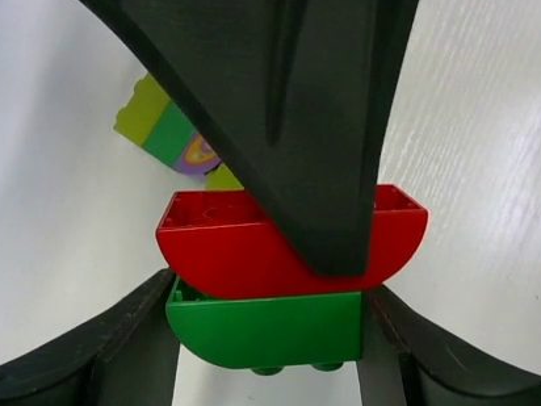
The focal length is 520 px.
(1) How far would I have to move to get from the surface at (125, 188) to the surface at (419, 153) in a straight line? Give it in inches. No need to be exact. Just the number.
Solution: 6
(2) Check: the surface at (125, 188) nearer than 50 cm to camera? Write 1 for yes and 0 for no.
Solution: 1
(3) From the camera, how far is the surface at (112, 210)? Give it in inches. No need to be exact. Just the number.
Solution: 11
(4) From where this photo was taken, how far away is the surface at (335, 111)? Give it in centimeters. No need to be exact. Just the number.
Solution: 10
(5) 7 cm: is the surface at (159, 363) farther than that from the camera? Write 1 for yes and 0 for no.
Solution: 1
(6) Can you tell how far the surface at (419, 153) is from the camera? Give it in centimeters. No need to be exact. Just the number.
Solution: 26
